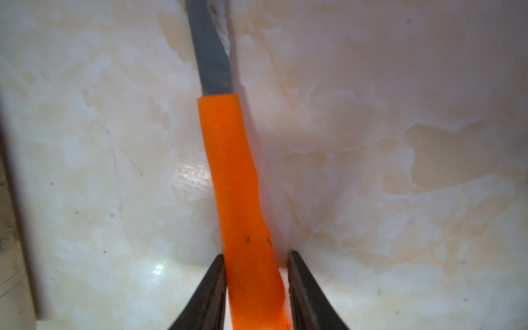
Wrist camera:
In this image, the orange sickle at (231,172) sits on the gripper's left.
